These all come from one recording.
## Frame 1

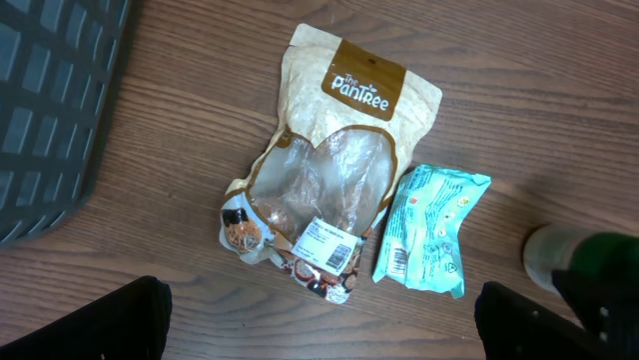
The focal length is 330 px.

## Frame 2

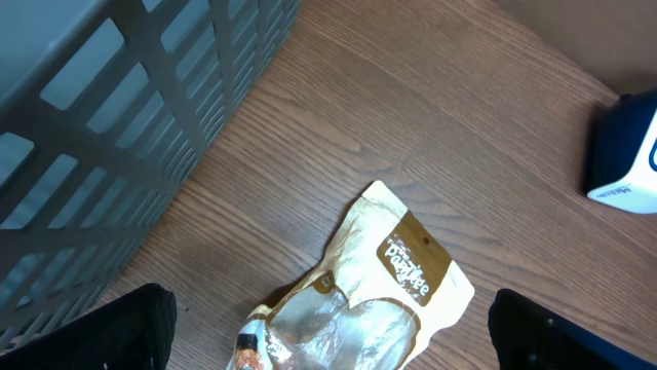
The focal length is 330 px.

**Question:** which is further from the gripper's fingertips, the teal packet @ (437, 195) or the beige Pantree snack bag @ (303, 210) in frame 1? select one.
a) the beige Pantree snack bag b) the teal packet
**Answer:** b)

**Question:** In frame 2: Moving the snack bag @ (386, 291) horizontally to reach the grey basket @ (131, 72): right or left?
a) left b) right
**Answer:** a)

